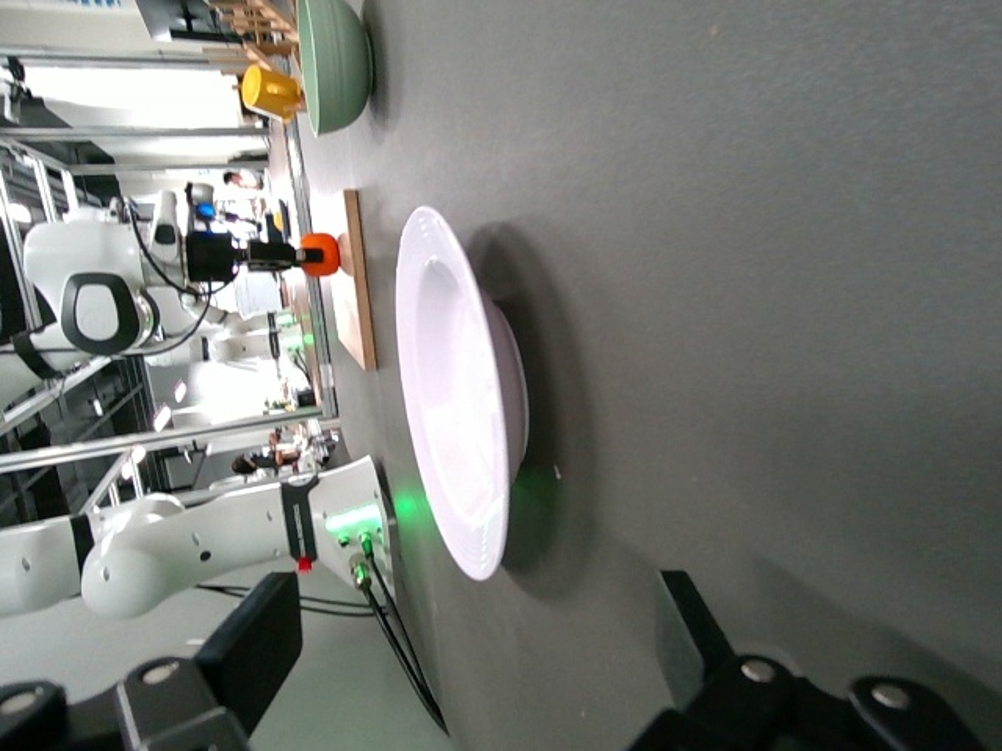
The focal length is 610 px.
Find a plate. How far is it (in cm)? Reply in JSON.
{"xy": [461, 363], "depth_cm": 39.4}
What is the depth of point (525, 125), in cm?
28.0
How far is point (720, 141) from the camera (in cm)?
16.6
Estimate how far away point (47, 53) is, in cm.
175.6
